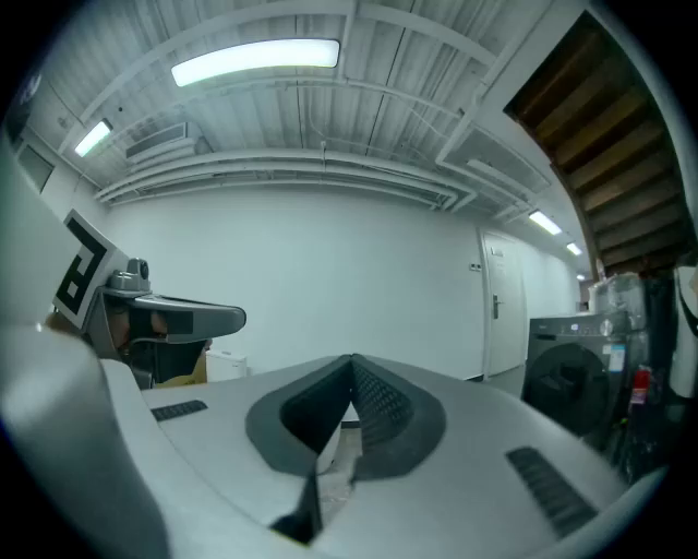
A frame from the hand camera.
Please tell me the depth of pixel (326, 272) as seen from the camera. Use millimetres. Estimated at 1542 millimetres.
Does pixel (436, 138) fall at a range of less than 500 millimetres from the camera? no
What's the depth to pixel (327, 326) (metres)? Its depth is about 1.445 metres.
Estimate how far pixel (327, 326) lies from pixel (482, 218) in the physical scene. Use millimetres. approx 2639 millimetres
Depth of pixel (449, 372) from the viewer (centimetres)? Maybe 151.9 centimetres.
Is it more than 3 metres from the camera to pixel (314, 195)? no
